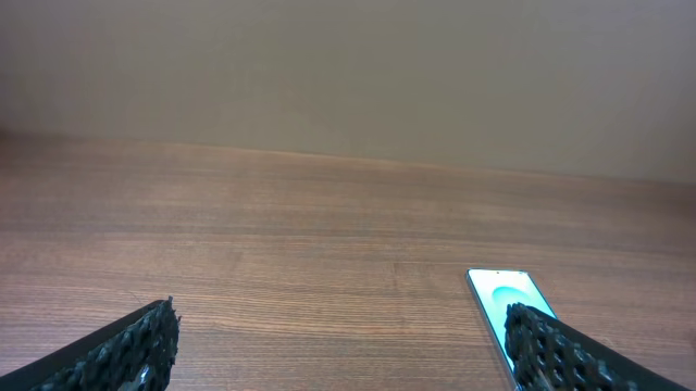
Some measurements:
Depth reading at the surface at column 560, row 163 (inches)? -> Its depth is about 25.8in.
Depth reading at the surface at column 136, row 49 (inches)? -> Its depth is about 21.2in.
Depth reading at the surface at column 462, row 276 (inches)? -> Its depth is about 15.1in.
